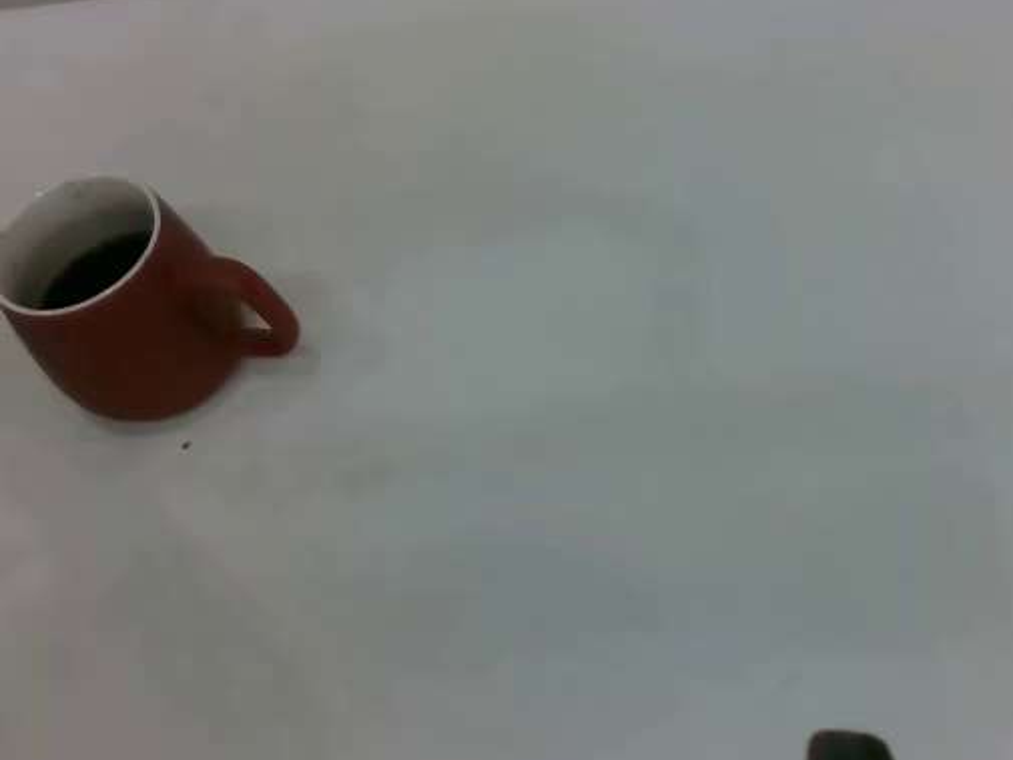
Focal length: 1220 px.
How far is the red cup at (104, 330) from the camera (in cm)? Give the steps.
Physical size ≈ 9.5 cm
Endpoints: (53, 382), (198, 237)
Size in pixels = √((198 - 53)² + (382 - 237)²) = 205 px
Distance = focal length × physical size / size in pixels = 1220 × 9.5 / 205 = 56.5 cm
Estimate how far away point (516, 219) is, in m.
0.638
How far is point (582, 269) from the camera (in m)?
0.618
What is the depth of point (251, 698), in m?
0.524
